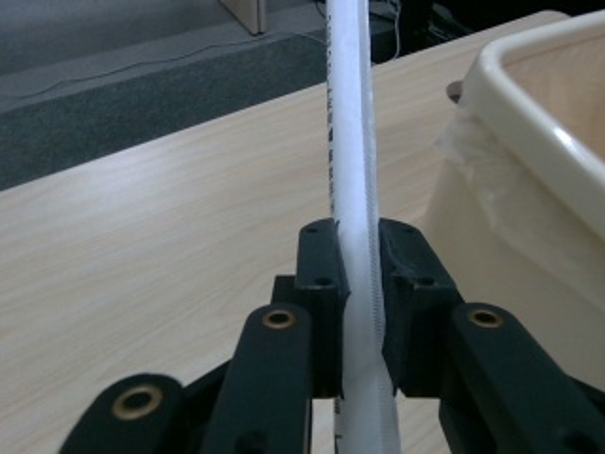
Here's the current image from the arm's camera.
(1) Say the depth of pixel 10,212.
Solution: 0.30 meters.
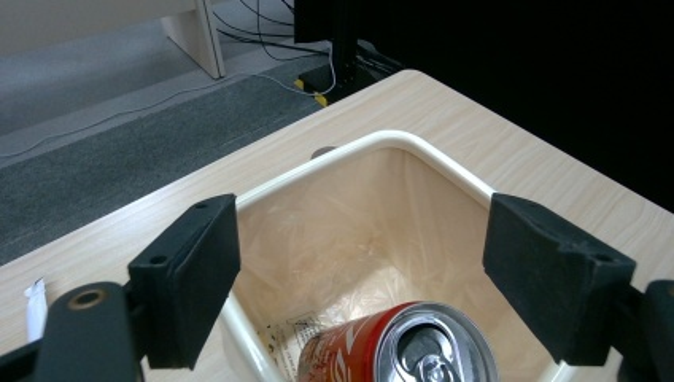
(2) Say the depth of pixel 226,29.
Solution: 1.97 meters.
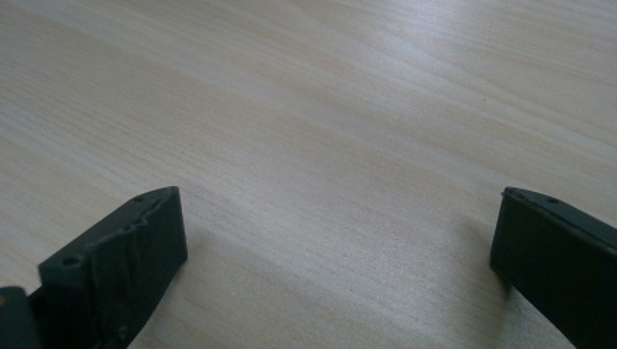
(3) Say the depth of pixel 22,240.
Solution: 0.10 meters.
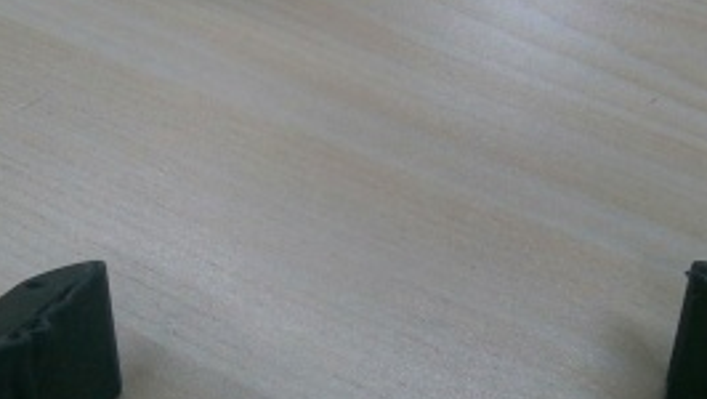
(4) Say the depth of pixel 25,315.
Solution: 0.06 meters.
